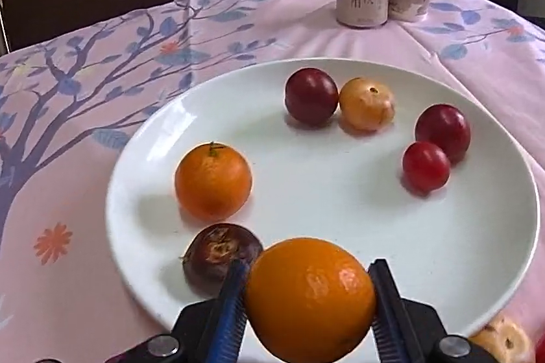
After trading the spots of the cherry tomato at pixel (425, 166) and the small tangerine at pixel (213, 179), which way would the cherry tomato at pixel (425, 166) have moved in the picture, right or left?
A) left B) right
A) left
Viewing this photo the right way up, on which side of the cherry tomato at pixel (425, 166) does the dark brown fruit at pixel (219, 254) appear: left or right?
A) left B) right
A) left
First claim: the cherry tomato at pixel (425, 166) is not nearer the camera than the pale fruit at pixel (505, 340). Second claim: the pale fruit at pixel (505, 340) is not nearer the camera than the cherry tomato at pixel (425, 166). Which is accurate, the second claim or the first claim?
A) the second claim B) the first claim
B) the first claim
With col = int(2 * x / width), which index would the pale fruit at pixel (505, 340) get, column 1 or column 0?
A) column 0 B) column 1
B) column 1
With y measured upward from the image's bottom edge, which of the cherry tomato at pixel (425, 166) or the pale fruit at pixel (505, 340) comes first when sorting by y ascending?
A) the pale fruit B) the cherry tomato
A) the pale fruit
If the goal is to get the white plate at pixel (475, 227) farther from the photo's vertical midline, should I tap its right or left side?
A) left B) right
A) left
